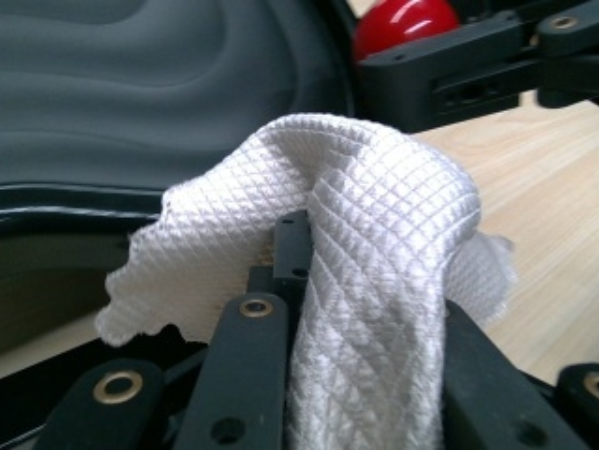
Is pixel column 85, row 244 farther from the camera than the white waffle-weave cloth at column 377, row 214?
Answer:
Yes.
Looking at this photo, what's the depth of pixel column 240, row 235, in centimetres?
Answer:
Depth: 9.5 centimetres.
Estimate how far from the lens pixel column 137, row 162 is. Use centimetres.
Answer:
11.7 centimetres, roughly.
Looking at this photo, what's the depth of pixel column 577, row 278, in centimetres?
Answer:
Maybe 27.0 centimetres.
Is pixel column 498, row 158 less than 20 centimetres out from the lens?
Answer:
No.
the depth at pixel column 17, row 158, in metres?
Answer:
The camera is 0.103 metres from pixel column 17, row 158.
